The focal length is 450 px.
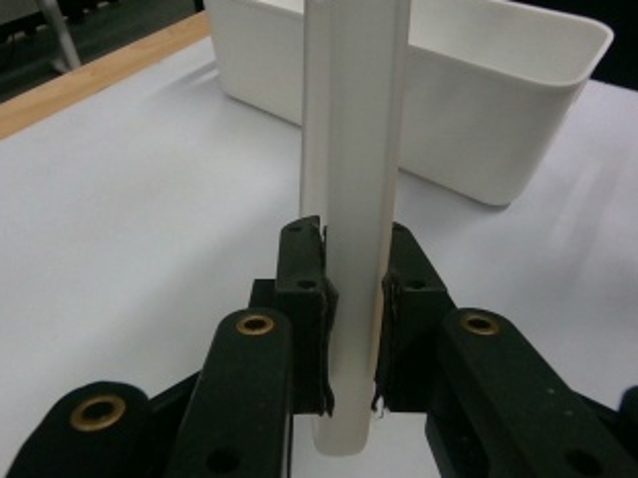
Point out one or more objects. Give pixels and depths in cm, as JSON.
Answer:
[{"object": "edge-on case", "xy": [353, 167], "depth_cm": 7.1}]

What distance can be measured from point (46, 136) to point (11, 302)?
17.0cm

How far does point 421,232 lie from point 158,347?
0.564ft

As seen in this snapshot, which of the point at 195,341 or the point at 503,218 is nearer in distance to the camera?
the point at 195,341

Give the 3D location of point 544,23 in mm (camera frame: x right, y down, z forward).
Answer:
(152, -146, 306)

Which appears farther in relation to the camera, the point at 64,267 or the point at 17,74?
the point at 17,74

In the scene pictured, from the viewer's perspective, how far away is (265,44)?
0.322m

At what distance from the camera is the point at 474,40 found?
0.336 meters

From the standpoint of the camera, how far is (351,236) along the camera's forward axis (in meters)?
0.077

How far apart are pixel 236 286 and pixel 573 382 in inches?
7.12

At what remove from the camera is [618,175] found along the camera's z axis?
13.10 inches

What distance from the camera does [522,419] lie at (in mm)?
54

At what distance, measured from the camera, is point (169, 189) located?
312mm

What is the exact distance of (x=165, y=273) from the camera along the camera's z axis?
0.261m

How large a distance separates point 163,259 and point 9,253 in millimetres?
98

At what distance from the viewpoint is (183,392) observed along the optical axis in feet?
0.222

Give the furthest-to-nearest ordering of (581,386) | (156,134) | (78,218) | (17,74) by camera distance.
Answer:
1. (17,74)
2. (156,134)
3. (78,218)
4. (581,386)

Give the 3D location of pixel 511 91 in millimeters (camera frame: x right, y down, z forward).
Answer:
(102, -79, 241)
